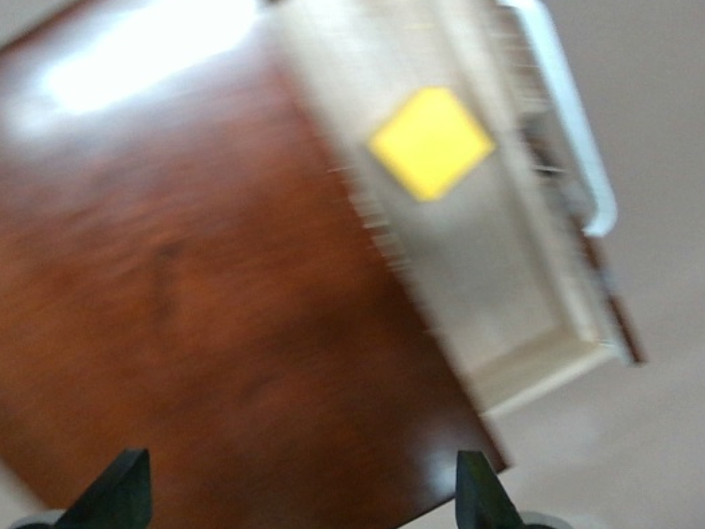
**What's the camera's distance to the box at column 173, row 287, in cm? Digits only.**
26.7

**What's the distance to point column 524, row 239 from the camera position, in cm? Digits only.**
46.7

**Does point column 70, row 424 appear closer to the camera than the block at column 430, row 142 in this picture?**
Yes

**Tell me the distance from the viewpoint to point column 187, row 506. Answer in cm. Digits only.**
30.7

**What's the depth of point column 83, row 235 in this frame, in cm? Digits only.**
25.4

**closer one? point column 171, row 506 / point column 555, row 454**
point column 171, row 506

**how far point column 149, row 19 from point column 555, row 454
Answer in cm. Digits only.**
58.0

